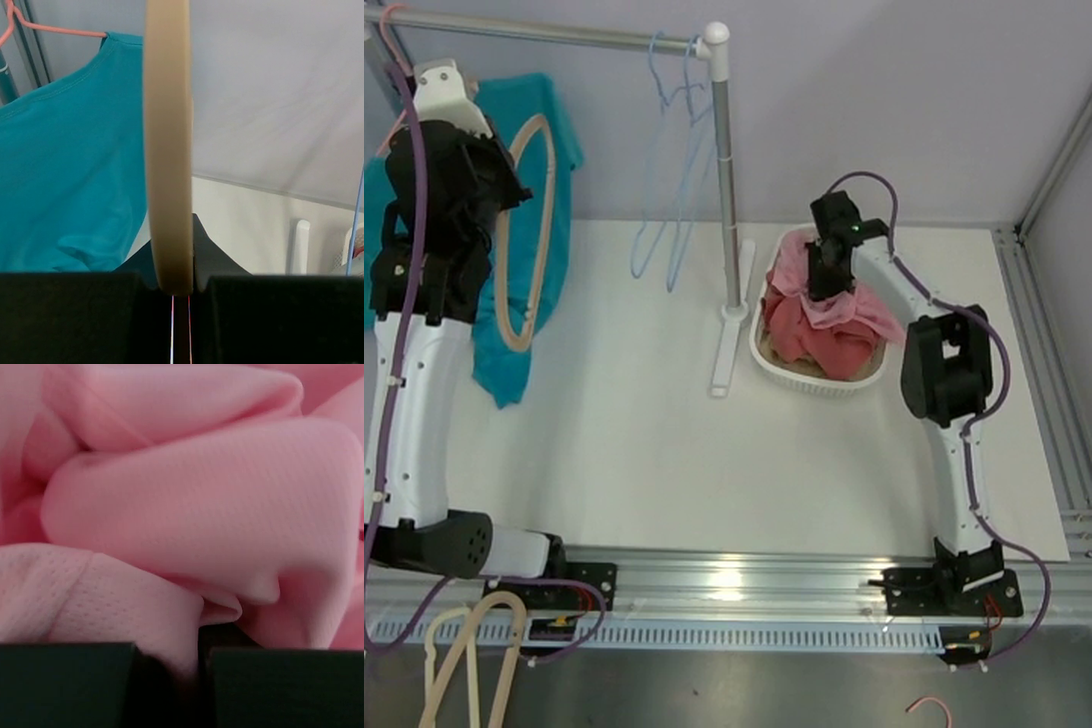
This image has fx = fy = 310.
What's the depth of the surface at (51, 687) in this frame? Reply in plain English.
It's about 1.3 in away.
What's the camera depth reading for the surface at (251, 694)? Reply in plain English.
About 1.2 in.
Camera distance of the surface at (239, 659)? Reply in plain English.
About 1.3 in.
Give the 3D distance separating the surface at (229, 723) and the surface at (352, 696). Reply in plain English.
I get 0.5 in.
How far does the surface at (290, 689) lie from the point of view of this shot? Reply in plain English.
1.2 in.
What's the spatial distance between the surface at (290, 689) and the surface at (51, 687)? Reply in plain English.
I'd say 1.0 in.
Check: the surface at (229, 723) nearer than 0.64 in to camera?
Nope.
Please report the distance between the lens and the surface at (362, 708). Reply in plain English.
Depth: 1.2 in.
